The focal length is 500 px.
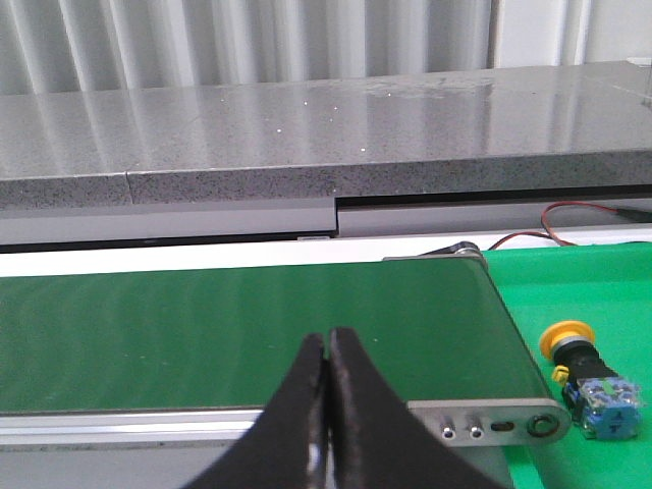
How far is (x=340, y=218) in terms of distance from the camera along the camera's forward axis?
0.598 metres

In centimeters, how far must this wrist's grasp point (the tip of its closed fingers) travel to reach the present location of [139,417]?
19.3

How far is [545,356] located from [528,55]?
754mm

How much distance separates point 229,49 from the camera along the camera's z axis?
994mm

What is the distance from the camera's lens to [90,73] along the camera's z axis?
40.16 inches

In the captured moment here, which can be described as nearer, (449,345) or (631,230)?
(449,345)

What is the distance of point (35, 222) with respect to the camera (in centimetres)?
59.8

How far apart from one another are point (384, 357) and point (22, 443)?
206 millimetres

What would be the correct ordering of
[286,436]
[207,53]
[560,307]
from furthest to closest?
1. [207,53]
2. [560,307]
3. [286,436]

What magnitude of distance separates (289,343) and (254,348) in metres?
0.022

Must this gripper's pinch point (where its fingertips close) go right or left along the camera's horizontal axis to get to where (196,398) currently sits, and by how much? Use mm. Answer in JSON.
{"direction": "left", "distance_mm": 72}

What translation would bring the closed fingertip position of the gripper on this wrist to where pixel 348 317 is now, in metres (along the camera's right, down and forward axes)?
(0.014, 0.024, 0.215)

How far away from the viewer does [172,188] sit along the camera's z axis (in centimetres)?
57.3

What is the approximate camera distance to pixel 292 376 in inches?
3.56

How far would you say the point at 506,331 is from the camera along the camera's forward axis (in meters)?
0.307

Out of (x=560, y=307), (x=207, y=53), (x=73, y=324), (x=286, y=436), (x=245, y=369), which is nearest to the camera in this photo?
(x=286, y=436)

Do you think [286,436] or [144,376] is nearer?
[286,436]

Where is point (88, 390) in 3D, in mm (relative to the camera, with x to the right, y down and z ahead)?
(-133, 89, 286)

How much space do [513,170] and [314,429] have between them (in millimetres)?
523

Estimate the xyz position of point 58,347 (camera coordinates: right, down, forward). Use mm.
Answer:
(-169, 74, 324)

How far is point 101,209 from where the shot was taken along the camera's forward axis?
596mm

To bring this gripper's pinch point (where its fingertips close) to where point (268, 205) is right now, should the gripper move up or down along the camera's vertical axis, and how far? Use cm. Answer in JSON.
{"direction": "up", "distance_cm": 6.5}

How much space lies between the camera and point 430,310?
33.2cm

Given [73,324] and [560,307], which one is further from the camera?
[560,307]

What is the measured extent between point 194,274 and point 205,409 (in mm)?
146

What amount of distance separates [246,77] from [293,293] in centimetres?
75.8

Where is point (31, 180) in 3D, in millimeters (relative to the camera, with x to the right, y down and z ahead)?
(-330, -59, 572)
